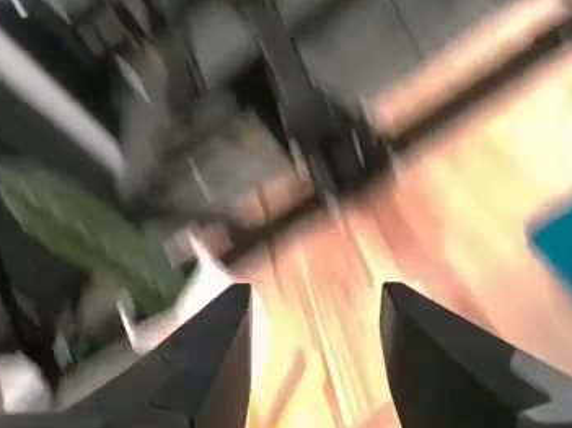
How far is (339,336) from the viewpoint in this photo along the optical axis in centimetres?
61.0

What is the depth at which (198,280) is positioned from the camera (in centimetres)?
60.2

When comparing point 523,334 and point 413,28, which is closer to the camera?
point 523,334

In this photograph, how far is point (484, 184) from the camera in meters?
0.64

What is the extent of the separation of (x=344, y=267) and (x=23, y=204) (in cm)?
38.3

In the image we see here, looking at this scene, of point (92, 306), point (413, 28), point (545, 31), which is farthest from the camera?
point (413, 28)

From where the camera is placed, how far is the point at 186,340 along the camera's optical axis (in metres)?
0.08

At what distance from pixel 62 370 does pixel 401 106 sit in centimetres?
71.9

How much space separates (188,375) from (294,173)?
847 millimetres

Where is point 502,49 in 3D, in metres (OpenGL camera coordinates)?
(0.316, 0.240, -0.779)

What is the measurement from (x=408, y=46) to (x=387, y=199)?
218.3 centimetres

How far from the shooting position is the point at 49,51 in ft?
10.88

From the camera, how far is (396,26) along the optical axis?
2.90 m

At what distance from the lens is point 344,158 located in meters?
0.76

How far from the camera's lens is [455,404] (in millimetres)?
74

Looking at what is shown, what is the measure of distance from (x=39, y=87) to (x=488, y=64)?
3.10 metres

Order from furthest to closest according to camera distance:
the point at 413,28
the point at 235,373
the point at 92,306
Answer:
1. the point at 413,28
2. the point at 92,306
3. the point at 235,373

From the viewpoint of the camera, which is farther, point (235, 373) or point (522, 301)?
point (522, 301)

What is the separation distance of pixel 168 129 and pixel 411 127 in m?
0.62

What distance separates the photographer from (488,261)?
1.837ft

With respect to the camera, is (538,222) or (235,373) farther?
(538,222)

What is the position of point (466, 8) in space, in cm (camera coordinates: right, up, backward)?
(88.3, 100.2, -260.3)

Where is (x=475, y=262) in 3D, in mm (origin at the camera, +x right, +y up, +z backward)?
(202, -52, -570)
